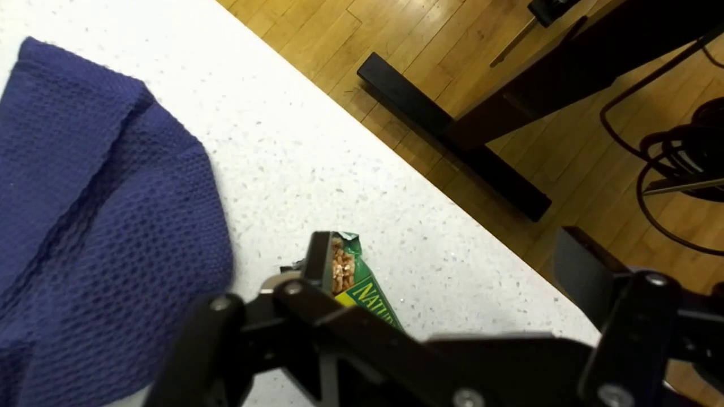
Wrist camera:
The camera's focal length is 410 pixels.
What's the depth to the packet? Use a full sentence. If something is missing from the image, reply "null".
The distance between the camera and the packet comes out to 9.0 inches.
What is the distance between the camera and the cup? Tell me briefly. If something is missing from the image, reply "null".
null
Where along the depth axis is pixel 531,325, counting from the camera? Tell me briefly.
Looking through the camera, pixel 531,325 is about 10.2 inches away.
